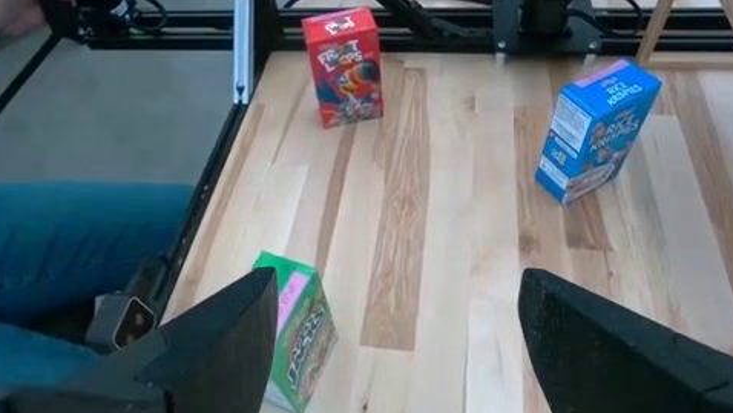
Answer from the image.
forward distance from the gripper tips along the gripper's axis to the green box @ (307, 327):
0.206 metres.
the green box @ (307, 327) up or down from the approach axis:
Down.
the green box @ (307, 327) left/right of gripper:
Left.
